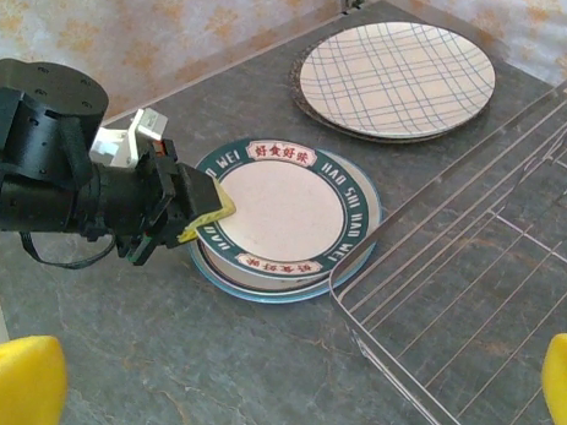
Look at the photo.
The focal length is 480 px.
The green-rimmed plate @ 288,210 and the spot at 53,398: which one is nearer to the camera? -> spot at 53,398
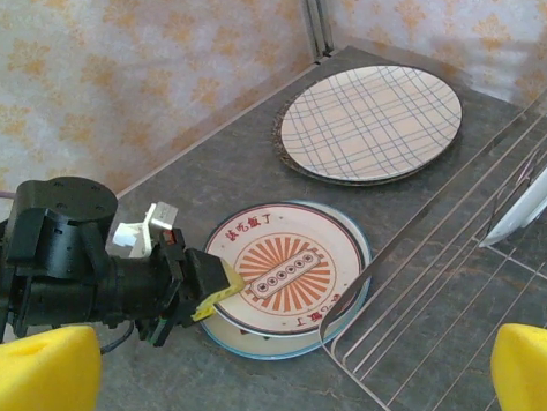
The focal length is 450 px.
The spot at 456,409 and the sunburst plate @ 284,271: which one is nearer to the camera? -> spot at 456,409
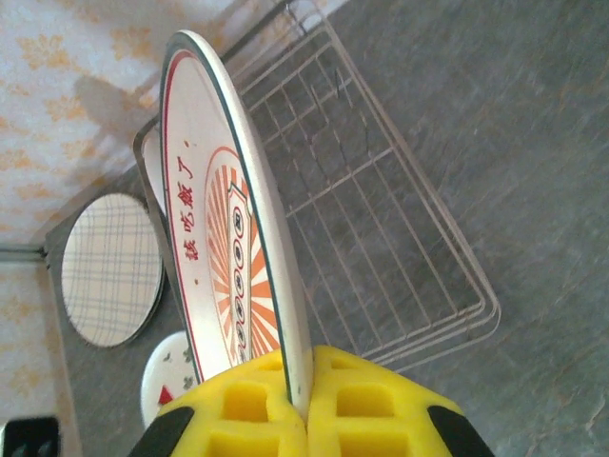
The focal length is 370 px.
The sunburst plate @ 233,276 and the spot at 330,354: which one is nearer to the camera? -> spot at 330,354
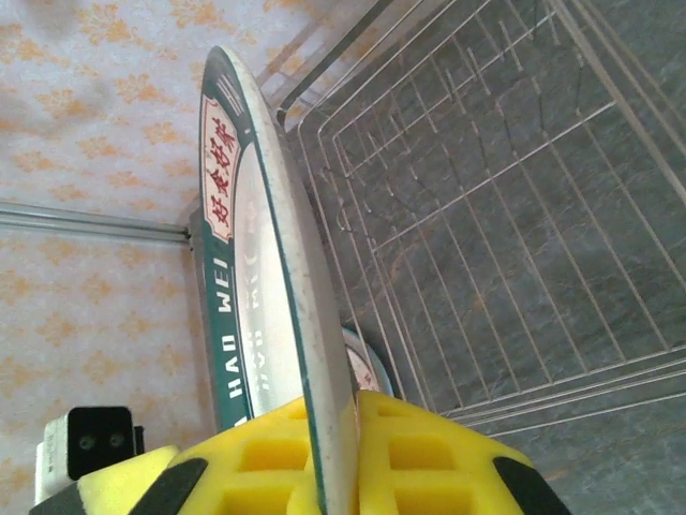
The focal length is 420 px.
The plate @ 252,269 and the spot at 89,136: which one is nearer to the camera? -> plate @ 252,269
